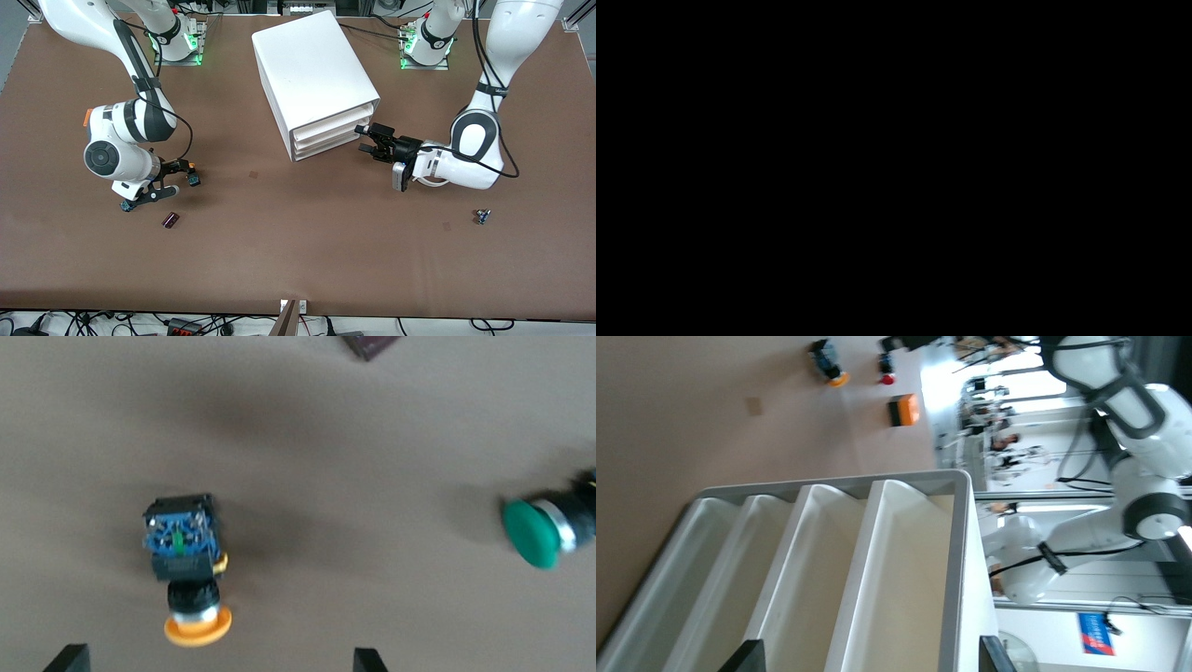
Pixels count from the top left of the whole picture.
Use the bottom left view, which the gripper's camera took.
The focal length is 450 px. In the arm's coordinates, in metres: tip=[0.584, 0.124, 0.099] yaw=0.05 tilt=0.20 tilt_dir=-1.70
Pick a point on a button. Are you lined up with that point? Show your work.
Button: at (188, 574)
Going straight down, the gripper lands at: (241, 541)
Offset right in the picture ≈ -0.027 m
Offset up in the picture ≈ -0.008 m
Picture right, in the arm's axes = (cos(yaw), sin(yaw)) = (cos(0.05), sin(0.05)) = (0.999, 0.050)
Picture up, in the arm's axes = (-sin(yaw), cos(yaw)) = (-0.050, 0.999)
Move = offset right × picture right + offset up × picture up = -0.027 × (0.999, 0.050) + (-0.008) × (-0.050, 0.999) = (-0.027, -0.009) m
New position = tip + move = (0.584, 0.124) + (-0.027, -0.009) = (0.557, 0.115) m
Distance to move = √((-0.027)² + (-0.009)²) = 0.028 m
Lined up (within 0.02 m)? 0.028 ≥ 0.02, so no
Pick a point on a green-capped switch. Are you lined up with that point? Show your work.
Green-capped switch: at (549, 526)
Going straight down, the gripper lands at: (241, 541)
Offset right in the picture ≈ 0.157 m
Offset up in the picture ≈ 0.021 m
Picture right, in the arm's axes = (cos(yaw), sin(yaw)) = (cos(0.05), sin(0.05)) = (0.999, 0.050)
Picture up, in the arm's axes = (-sin(yaw), cos(yaw)) = (-0.050, 0.999)
Move = offset right × picture right + offset up × picture up = 0.157 × (0.999, 0.050) + 0.021 × (-0.050, 0.999) = (0.156, 0.029) m
New position = tip + move = (0.584, 0.124) + (0.156, 0.029) = (0.740, 0.153) m
Distance to move = √(0.156² + 0.029²) = 0.159 m
Lined up (within 0.02 m)? 0.159 ≥ 0.02, so no
